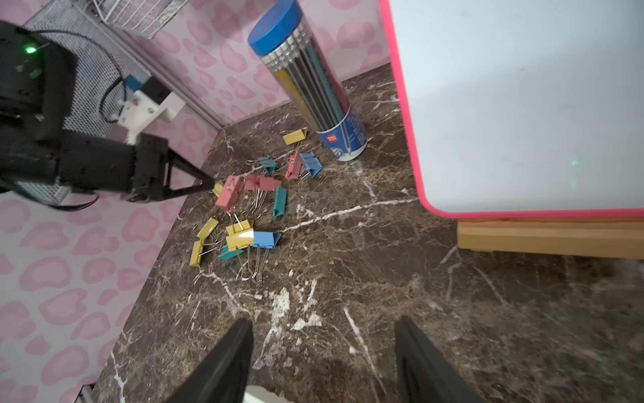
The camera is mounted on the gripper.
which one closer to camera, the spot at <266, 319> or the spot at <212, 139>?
The spot at <266, 319>.

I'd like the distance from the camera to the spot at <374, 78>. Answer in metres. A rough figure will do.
0.43 metres.

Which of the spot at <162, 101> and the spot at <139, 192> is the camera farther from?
The spot at <162, 101>.

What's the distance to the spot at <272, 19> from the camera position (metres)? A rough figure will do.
0.23 metres.

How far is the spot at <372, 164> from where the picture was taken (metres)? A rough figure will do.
0.35 metres.

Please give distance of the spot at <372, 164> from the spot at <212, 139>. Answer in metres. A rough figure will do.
0.65 metres.

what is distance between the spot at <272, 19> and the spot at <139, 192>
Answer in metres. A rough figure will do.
0.22 metres.

